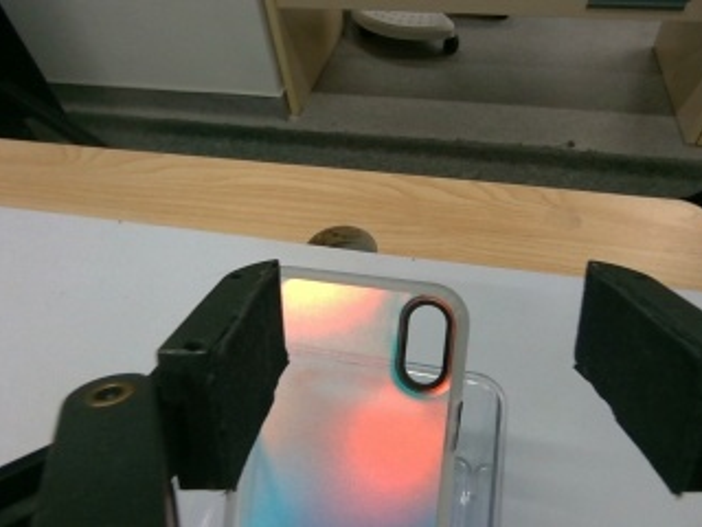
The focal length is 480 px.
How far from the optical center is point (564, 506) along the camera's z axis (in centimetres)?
18.9

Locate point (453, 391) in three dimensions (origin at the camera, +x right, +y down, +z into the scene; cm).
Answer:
(3.2, 4.0, 14.8)

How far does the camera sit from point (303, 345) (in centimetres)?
16.5

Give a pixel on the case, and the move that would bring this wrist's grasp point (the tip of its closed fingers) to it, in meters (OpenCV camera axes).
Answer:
(365, 429), offset (-0.013, 0.048, 0.044)

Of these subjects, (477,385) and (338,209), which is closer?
(477,385)

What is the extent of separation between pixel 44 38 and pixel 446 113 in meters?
1.23

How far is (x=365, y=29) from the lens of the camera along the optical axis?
6.074ft

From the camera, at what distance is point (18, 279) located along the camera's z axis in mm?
309

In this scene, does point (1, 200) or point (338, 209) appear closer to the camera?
point (338, 209)

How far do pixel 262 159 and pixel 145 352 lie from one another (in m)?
1.20

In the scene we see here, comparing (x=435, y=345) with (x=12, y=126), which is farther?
(x=12, y=126)

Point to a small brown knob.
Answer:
(341, 238)

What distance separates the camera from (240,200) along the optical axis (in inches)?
14.44

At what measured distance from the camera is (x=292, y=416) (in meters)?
0.16

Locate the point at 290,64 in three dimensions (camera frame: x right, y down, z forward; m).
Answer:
(-0.172, -0.578, 1.401)

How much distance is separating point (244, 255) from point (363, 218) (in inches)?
3.49

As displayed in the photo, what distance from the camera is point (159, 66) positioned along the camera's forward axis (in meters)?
1.48

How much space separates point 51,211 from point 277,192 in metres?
0.17

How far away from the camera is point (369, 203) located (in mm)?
349
